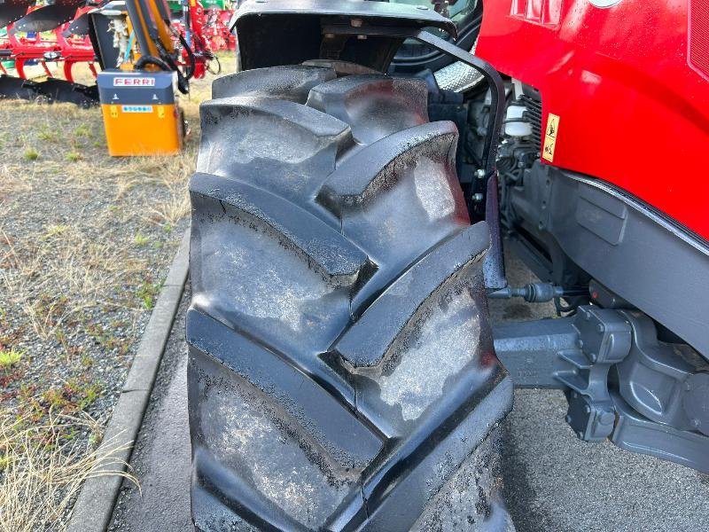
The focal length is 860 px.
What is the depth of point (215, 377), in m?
2.056
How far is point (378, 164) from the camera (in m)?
2.127
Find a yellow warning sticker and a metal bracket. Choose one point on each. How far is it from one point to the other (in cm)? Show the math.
Yellow warning sticker: at (550, 136), depth ≈ 244.4 cm
Metal bracket: at (490, 136), depth ≈ 254.8 cm
Difference in the image plane ≈ 15.5 cm
Depth difference = 254.8 − 244.4 = 10.4 cm
Straight-line distance = √(difference in the image plane² + depth difference²) = √(15.5² + 10.4²) = 18.7 cm
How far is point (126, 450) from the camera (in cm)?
286.4
